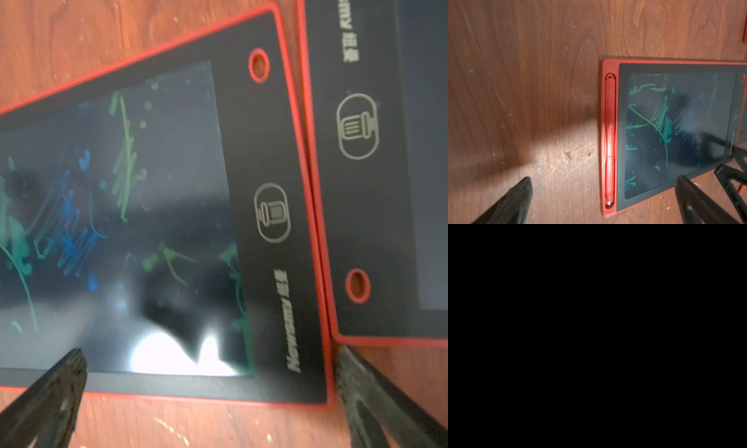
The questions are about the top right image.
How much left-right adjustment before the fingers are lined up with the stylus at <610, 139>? Right 4 millimetres.
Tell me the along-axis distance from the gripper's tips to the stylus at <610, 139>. 38 millimetres.
